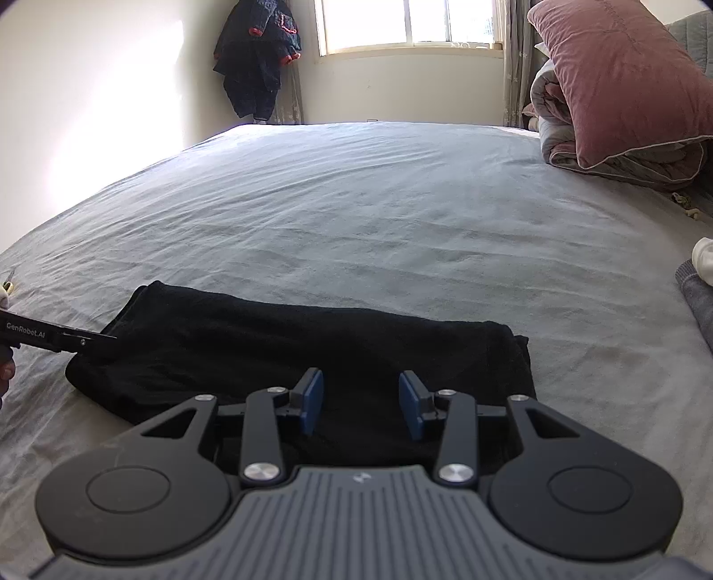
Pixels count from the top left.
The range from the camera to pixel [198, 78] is 184 centimeters.
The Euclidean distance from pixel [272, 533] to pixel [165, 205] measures 73 centimeters.
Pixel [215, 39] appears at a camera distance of 182 centimeters.
